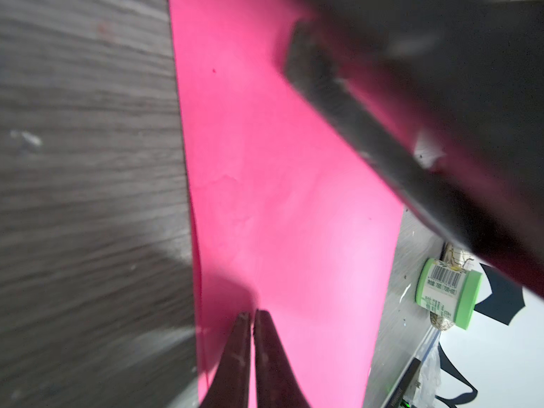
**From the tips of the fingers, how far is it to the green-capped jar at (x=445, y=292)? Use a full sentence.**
The gap from the gripper tips to the green-capped jar at (x=445, y=292) is around 12.5 inches.

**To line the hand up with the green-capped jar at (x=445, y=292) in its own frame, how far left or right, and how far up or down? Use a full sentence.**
The alignment correction needed for the green-capped jar at (x=445, y=292) in the gripper's own frame is 9.5 inches right and 5.7 inches down.

